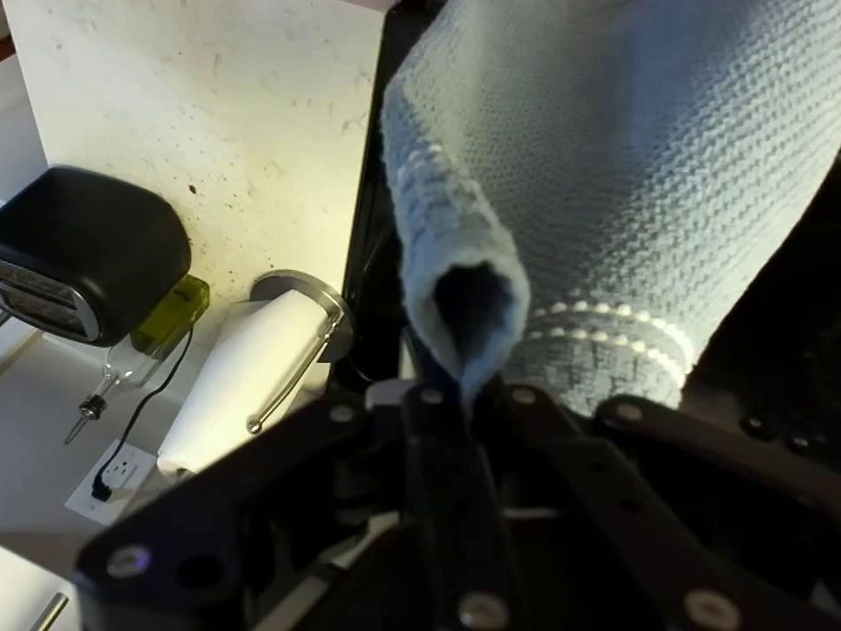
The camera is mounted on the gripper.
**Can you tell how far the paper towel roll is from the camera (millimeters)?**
833

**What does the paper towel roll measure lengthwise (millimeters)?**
294

